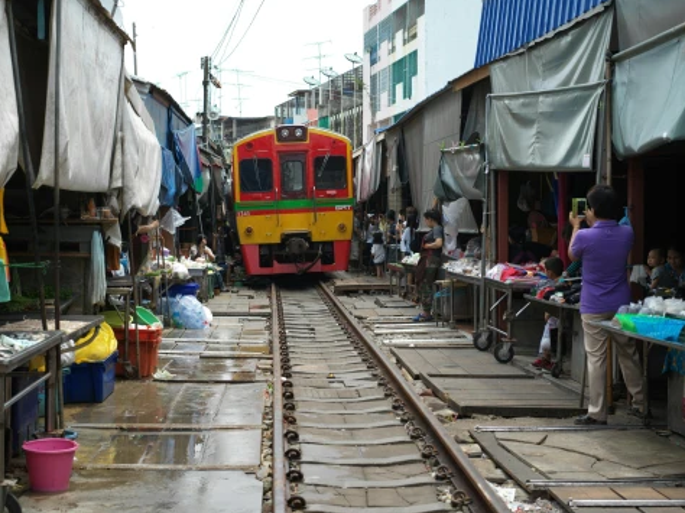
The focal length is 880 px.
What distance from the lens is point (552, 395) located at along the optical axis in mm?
8318

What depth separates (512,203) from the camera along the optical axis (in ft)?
42.2

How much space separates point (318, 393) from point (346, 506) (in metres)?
3.45

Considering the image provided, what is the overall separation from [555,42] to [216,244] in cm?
1534

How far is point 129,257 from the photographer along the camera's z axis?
10.0 metres

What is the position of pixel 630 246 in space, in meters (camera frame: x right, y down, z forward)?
(2.38, -0.09, 7.36)

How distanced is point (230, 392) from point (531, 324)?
4.14 meters

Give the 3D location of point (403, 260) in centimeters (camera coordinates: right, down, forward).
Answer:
(115, 8, 1658)

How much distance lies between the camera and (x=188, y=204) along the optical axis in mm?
19231

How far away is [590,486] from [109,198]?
16.4 ft

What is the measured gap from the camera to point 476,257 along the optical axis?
13.1 m

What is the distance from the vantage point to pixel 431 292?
48.2 ft

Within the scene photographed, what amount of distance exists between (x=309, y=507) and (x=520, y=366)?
509 centimetres

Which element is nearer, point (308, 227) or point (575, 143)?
point (575, 143)

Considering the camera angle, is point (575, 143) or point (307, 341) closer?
point (575, 143)

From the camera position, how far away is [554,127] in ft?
29.4

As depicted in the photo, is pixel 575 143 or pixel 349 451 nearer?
pixel 349 451

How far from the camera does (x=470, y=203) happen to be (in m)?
14.7

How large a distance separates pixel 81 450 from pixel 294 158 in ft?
41.8

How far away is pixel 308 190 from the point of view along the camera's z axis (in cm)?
1856

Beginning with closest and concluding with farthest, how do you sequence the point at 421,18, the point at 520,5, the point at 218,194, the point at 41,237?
1. the point at 41,237
2. the point at 520,5
3. the point at 218,194
4. the point at 421,18

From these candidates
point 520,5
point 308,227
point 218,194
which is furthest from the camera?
point 218,194

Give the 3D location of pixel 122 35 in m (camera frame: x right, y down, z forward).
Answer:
(-1.97, -1.97, 7.74)
